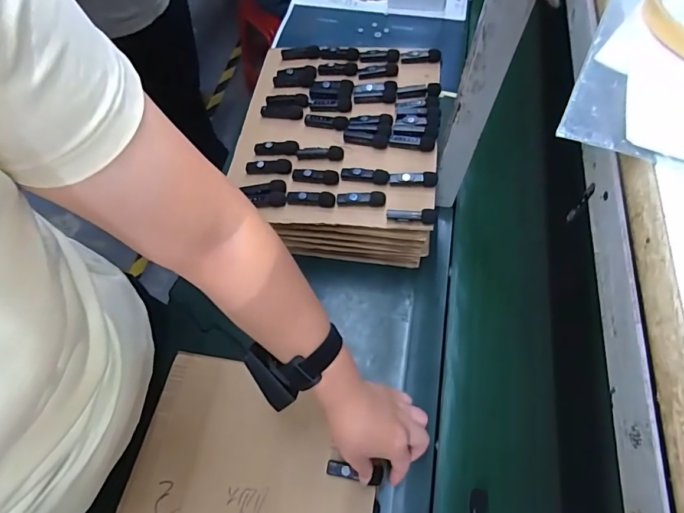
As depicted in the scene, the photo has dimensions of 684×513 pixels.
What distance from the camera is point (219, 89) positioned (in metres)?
1.83

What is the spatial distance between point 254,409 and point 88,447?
19.5 cm

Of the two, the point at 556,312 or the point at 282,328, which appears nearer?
the point at 282,328

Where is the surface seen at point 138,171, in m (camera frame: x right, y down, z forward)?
(-0.129, -0.055, 0.274)

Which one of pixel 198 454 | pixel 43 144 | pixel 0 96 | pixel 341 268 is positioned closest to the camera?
pixel 0 96

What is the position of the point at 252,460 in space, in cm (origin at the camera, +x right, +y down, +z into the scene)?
(-10.6, 24.4, 52.4)

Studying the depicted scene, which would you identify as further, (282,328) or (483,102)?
(483,102)

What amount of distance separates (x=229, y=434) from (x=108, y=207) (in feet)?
1.20

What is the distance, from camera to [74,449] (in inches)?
14.58

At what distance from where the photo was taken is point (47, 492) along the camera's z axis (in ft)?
1.21

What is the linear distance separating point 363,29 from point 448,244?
0.55 metres

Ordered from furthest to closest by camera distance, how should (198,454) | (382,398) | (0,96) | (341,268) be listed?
1. (341,268)
2. (198,454)
3. (382,398)
4. (0,96)

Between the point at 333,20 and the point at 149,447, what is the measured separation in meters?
0.86

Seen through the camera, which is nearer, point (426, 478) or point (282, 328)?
point (282, 328)

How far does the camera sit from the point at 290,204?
0.57m

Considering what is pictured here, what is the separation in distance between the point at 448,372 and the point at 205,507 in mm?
341

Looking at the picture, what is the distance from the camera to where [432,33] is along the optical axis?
902mm

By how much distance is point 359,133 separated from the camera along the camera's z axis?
599mm

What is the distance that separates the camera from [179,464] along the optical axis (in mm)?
525

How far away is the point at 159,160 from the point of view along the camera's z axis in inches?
11.22

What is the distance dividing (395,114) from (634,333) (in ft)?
1.66

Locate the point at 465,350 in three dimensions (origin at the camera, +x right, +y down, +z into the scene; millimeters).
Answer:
(198, 148, 656)

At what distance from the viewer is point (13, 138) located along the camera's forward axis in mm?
203
